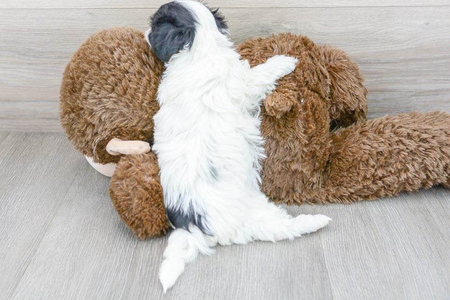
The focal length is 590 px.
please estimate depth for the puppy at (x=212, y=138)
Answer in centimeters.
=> 62.6 cm.
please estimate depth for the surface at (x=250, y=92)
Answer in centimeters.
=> 64.8 cm.
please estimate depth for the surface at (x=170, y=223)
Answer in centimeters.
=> 63.4 cm.
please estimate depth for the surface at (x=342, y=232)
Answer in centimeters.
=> 64.5 cm.
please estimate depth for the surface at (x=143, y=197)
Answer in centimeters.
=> 62.3 cm.
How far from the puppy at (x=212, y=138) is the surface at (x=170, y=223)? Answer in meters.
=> 0.102 m.
